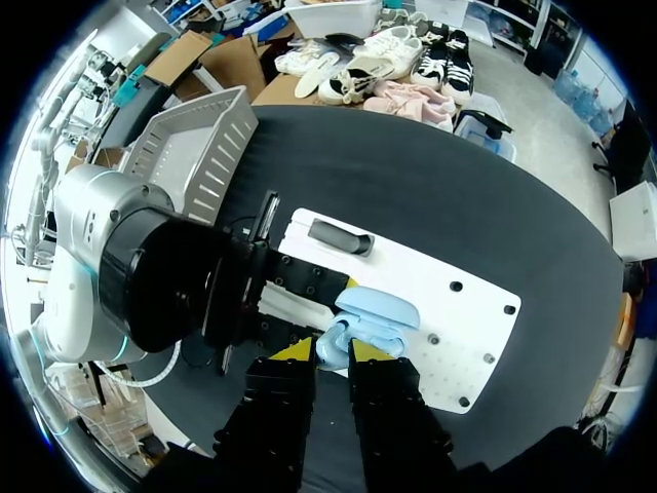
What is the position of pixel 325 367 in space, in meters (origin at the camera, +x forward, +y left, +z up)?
(0.100, 0.004, -0.056)

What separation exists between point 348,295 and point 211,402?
13.27 inches

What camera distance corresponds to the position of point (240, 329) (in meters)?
0.12

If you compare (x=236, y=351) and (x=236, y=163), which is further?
(x=236, y=163)

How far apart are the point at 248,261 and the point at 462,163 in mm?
268

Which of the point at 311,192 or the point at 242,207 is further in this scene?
the point at 242,207

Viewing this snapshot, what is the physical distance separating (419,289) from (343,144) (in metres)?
0.20

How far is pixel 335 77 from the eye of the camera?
467 mm

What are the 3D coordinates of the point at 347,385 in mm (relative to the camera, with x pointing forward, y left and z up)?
(225, -17, -152)

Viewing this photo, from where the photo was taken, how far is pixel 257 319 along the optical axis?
0.421ft

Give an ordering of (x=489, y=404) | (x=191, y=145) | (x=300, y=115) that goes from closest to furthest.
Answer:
(x=489, y=404) → (x=300, y=115) → (x=191, y=145)

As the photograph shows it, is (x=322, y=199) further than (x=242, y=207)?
No

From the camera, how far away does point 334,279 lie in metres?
0.13

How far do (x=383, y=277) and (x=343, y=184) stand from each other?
0.12 m

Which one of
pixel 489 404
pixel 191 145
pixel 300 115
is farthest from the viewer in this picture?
pixel 191 145

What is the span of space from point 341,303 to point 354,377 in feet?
0.15

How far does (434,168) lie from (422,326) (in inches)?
7.33

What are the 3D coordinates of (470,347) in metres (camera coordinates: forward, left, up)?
(0.191, -0.153, -0.100)

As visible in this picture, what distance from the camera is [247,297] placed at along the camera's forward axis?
126 millimetres

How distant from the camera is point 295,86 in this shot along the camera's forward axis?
1.923 ft

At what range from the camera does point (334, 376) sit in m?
0.23

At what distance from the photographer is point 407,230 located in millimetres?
230

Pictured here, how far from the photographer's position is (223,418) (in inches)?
9.93
